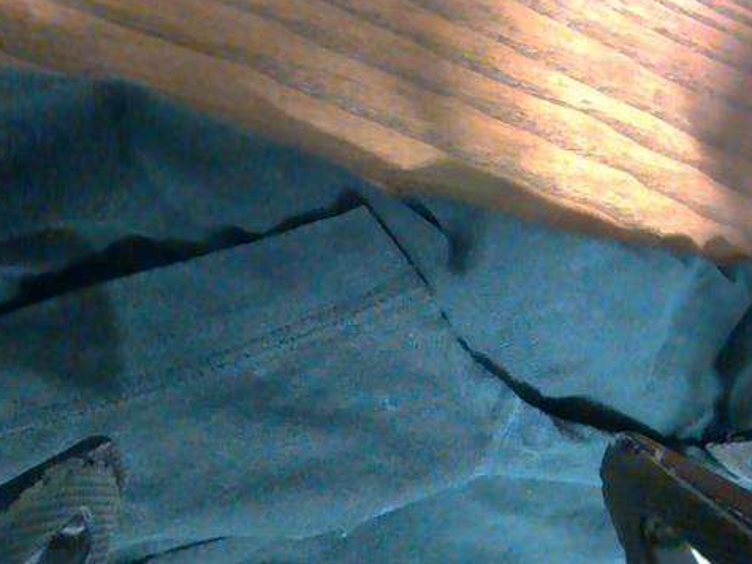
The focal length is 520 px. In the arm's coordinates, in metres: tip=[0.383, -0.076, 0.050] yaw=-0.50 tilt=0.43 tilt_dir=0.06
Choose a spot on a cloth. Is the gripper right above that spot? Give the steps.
Cloth: pixel (358, 360)
Spot straight below the gripper: (301, 370)
Error right in the image: about 0.017 m
Error up in the image: about 0.001 m
Image right, in the arm's axes = (cos(yaw), sin(yaw)) = (cos(-0.50), sin(-0.50)) = (0.878, -0.479)
Image up, in the arm's axes = (-sin(yaw), cos(yaw)) = (0.479, 0.878)
Move = error right * image right + error up * image up = 0.017 * (0.878, -0.479) + 0.001 * (0.479, 0.878) = (0.015, -0.007) m
Target = tip + move = (0.383, -0.076) + (0.015, -0.007) = (0.398, -0.083) m
Distance to move = sqrt(0.015^2 + (-0.007)^2) = 0.017 m
Lined up (within 0.02 m)? 0.017 < 0.02, so yes
